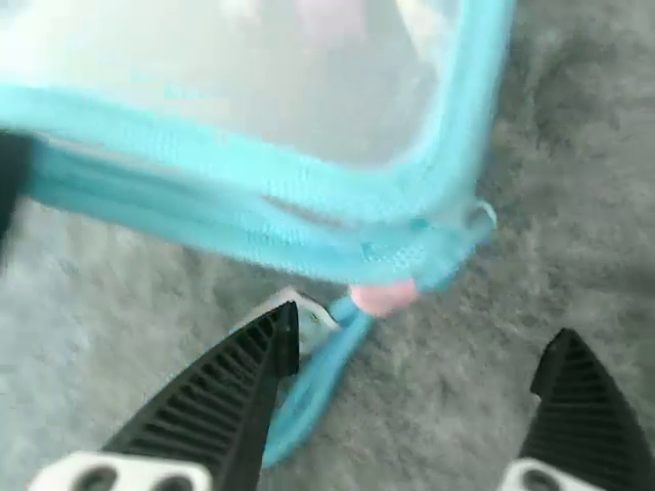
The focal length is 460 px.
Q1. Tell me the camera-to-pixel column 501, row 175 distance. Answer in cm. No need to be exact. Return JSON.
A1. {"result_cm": 15}

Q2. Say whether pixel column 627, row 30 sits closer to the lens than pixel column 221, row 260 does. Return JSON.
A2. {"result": true}

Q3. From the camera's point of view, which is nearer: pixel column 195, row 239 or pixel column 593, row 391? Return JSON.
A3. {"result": "pixel column 593, row 391"}

